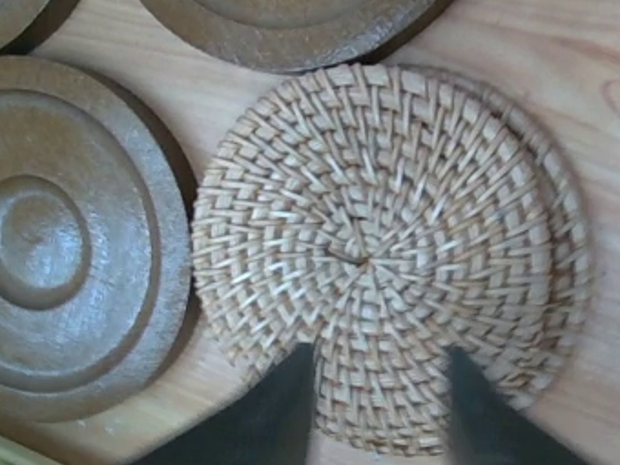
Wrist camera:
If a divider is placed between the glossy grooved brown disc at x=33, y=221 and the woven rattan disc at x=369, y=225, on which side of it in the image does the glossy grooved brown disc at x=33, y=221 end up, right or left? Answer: left
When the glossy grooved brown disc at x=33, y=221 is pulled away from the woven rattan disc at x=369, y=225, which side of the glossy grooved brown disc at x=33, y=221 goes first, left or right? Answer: left
